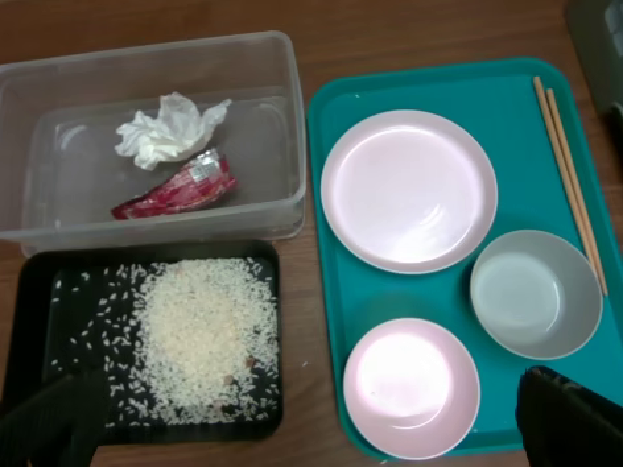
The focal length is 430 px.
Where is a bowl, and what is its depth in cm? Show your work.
Pixel: (535, 290)
Endpoints: (493, 338), (579, 252)
Span in the image = sqrt((579 - 493)^2 + (338 - 252)^2) = 122 px
True span: about 11.6 cm
Depth = focal length * true span / span in the image = 430 * 11.6 / 122 = 40.9 cm
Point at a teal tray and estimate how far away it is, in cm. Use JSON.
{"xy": [479, 93], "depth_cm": 50.9}
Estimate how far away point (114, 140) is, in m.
0.516
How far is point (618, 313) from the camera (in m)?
0.429
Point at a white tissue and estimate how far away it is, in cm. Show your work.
Pixel: (163, 139)
Endpoints: (159, 104), (190, 154)
Span in the image = sqrt((190 - 159)^2 + (154 - 104)^2) = 59 px
True span: about 6.0 cm
Depth = focal length * true span / span in the image = 430 * 6.0 / 59 = 43.7 cm
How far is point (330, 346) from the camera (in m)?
0.440
